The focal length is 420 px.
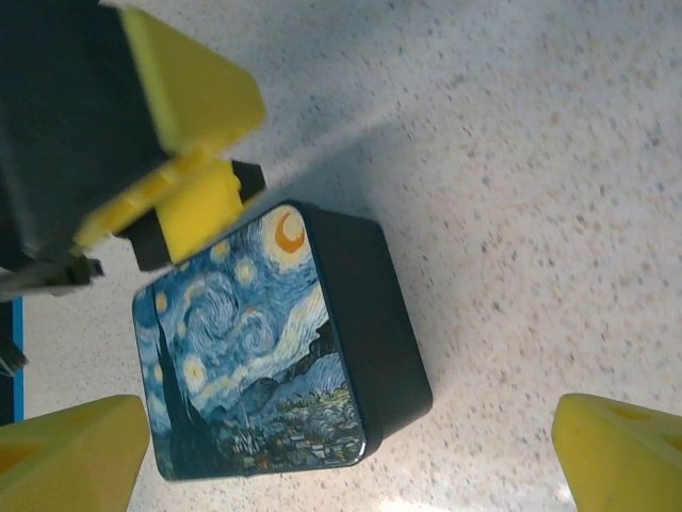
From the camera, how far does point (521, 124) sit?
216mm

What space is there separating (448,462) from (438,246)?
0.122 metres

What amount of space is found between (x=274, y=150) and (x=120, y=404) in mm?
264

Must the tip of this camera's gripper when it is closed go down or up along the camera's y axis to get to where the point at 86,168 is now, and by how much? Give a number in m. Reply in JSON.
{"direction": "up", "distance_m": 0.054}

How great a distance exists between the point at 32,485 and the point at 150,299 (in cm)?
23.0

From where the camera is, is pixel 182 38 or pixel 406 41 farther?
pixel 406 41

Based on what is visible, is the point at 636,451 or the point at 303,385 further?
the point at 303,385

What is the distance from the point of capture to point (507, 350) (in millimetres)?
217

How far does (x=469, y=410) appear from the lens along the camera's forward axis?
0.745ft

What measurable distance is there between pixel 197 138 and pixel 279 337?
0.129m

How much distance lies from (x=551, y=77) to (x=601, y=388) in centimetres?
15.3

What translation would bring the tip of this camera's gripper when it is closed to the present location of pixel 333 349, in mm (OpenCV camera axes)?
(-6, 6, 96)

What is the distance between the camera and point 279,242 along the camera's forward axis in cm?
21.0

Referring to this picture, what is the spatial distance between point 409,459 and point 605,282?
14.7cm

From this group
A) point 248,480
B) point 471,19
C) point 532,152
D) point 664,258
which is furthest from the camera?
point 248,480

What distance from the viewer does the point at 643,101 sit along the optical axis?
186mm

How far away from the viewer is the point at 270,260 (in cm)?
21.4

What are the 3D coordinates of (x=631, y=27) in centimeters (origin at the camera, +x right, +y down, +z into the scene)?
(13.2, -10.7, 18.9)

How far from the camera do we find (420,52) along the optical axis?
0.826ft

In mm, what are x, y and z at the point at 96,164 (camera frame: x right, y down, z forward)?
(-53, -21, 89)

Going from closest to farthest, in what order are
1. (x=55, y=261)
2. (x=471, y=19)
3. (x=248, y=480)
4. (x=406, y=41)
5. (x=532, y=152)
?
(x=55, y=261) < (x=532, y=152) < (x=471, y=19) < (x=406, y=41) < (x=248, y=480)

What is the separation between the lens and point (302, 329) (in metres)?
0.200

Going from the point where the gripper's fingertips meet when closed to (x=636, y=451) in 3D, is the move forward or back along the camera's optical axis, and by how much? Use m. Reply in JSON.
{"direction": "back", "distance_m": 0.025}

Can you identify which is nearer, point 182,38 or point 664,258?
point 182,38

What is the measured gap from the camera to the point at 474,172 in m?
0.230

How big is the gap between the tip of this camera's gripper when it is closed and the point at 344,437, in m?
0.102

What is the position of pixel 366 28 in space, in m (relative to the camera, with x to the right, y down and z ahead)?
(0.016, -0.154, 0.276)
